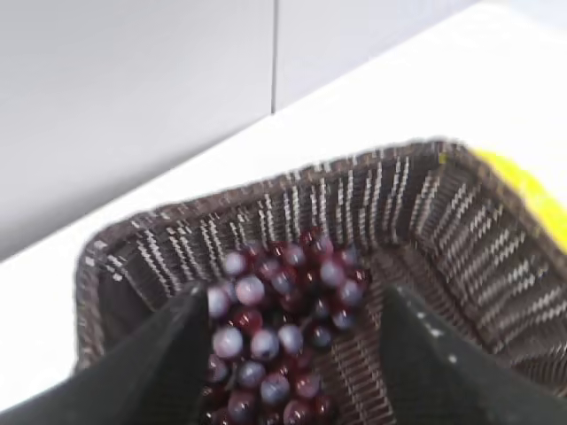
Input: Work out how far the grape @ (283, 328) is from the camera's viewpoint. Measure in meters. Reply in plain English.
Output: From the lens, the grape @ (283, 328) is about 0.340 meters away.
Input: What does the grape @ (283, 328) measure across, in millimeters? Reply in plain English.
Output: The real-world width of the grape @ (283, 328) is close to 16 millimeters.
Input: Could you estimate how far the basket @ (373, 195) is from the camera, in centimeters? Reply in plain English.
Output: The distance from the camera to the basket @ (373, 195) is 36.4 centimeters.
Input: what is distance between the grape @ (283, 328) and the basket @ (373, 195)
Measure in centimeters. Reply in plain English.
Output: Measured point to point, the grape @ (283, 328) and the basket @ (373, 195) are 13.0 centimeters apart.
